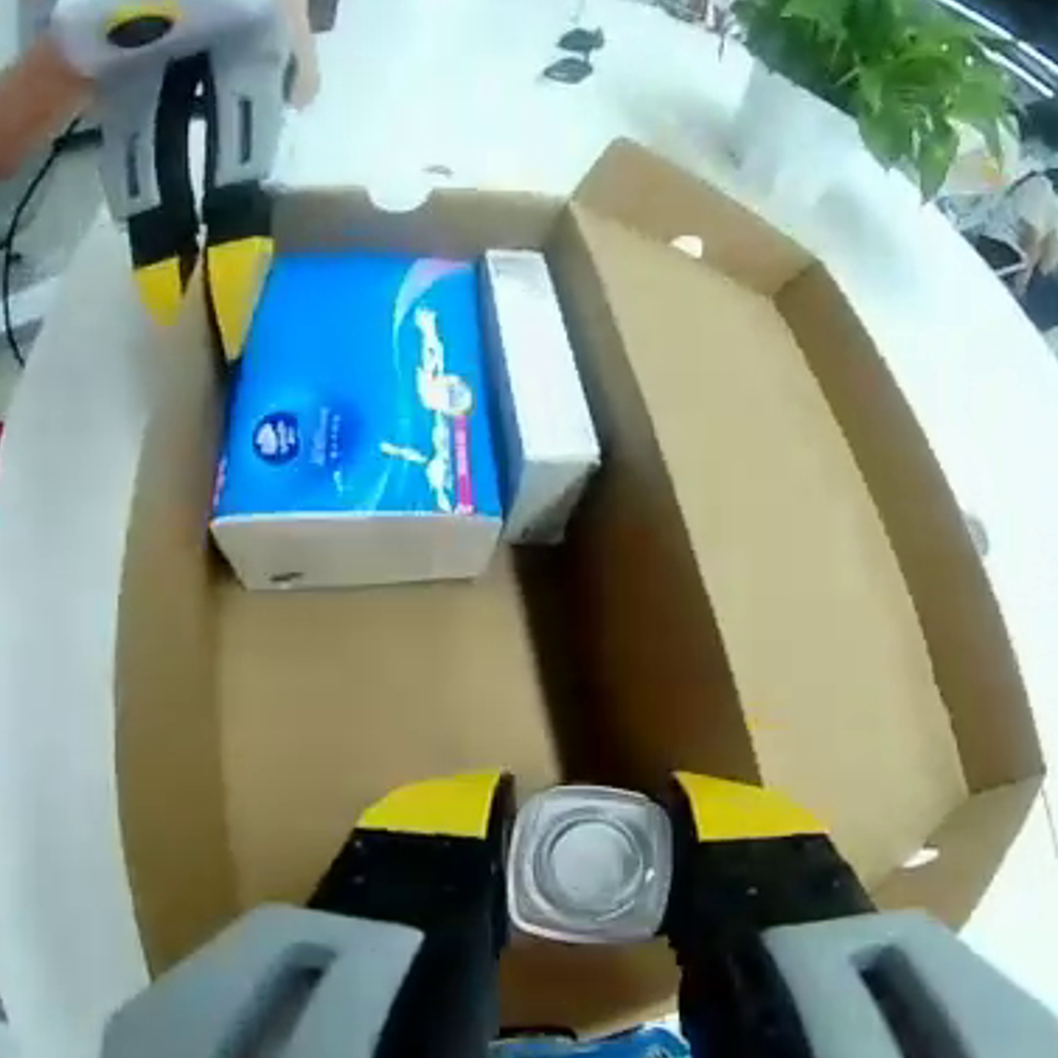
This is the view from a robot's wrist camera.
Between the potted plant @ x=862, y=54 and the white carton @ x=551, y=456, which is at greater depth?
the potted plant
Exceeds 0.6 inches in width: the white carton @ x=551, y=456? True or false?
true
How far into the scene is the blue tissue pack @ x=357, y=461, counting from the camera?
18.4 centimetres
